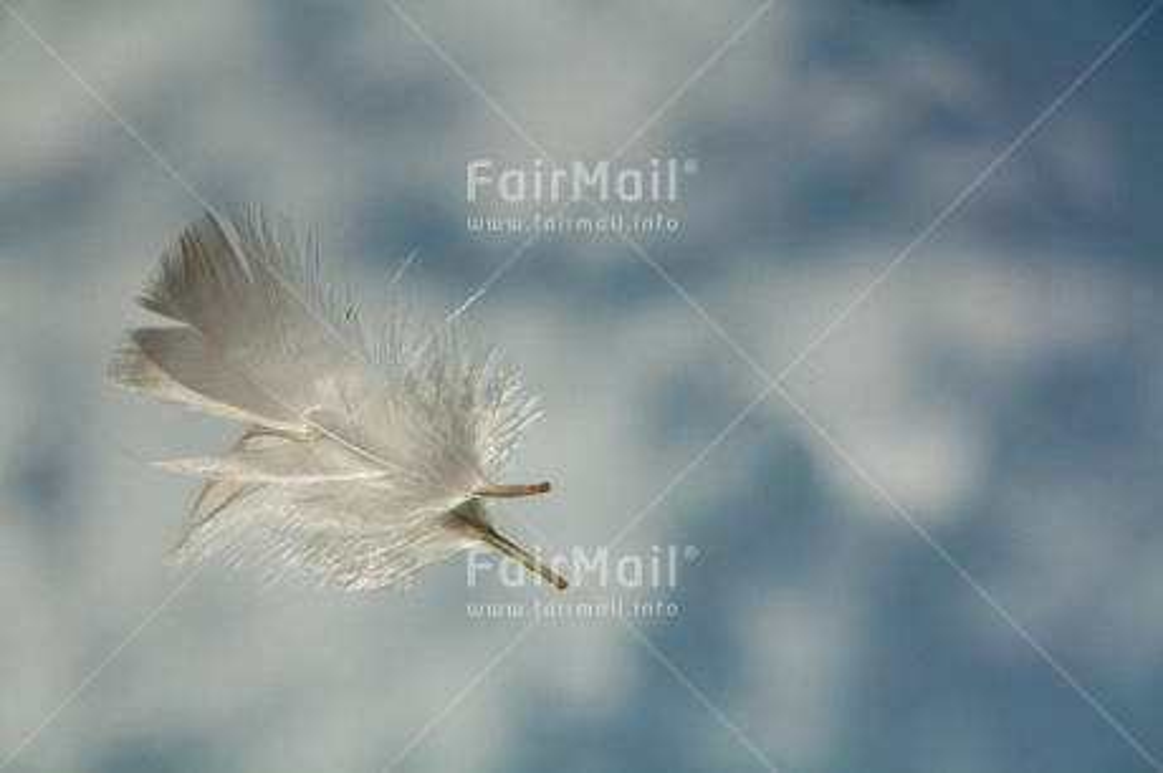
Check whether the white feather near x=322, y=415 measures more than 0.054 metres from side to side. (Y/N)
N
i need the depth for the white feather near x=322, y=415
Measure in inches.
8 inches
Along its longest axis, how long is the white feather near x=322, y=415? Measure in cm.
6 centimetres
